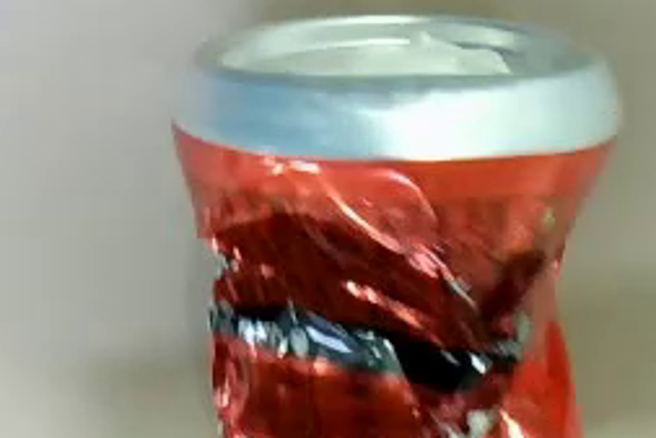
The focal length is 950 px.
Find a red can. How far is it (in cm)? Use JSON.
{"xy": [390, 169], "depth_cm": 9.9}
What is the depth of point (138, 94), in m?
0.137
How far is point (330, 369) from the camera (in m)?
0.107
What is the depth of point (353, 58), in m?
0.107
